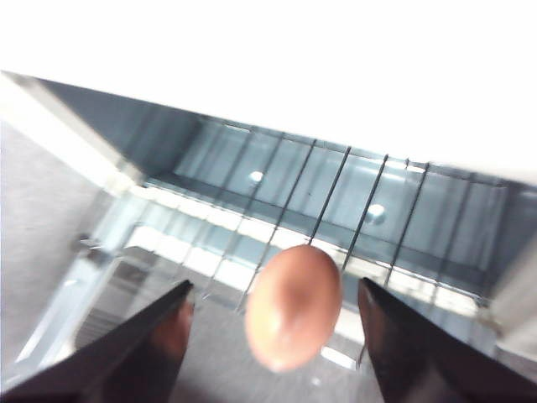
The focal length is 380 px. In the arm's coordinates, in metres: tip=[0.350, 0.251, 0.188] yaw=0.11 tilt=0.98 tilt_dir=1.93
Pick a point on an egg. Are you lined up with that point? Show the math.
Egg: at (293, 306)
Spot straight below the gripper: (312, 325)
Gap right in the image ≈ -0.007 m
Gap up in the image ≈ 0.008 m
Image right, in the arm's axes = (cos(yaw), sin(yaw)) = (cos(0.11), sin(0.11)) = (0.994, 0.110)
Image up, in the arm's axes = (-sin(yaw), cos(yaw)) = (-0.110, 0.994)
Move = gap right × image right + gap up × image up = -0.007 × (0.994, 0.110) + 0.008 × (-0.110, 0.994) = (-0.008, 0.007) m
Goal = tip + move = (0.350, 0.251) + (-0.008, 0.007) = (0.342, 0.258) m
Length of the move = √((-0.008)² + 0.007²) = 0.011 m
Lined up (within 0.02 m)? 0.011 < 0.02, so yes
